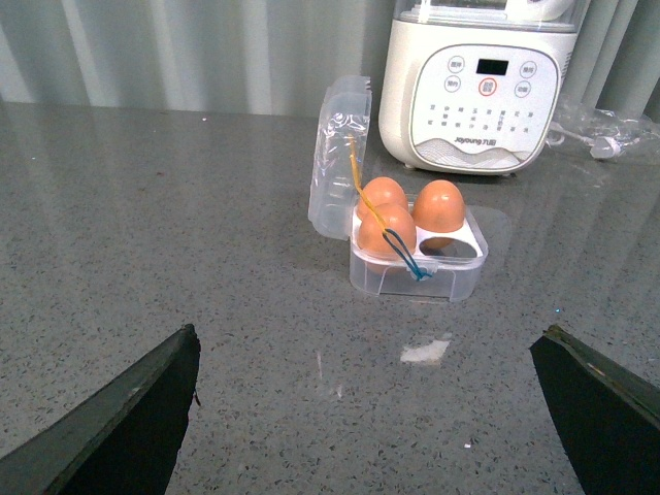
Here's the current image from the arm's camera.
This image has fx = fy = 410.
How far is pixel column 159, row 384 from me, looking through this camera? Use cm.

8 centimetres

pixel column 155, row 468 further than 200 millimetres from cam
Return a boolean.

false

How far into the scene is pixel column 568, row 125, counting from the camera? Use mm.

647 millimetres

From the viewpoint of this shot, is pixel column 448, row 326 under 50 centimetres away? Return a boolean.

true

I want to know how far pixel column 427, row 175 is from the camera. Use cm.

51 centimetres

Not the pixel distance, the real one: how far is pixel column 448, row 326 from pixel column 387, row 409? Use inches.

3 inches

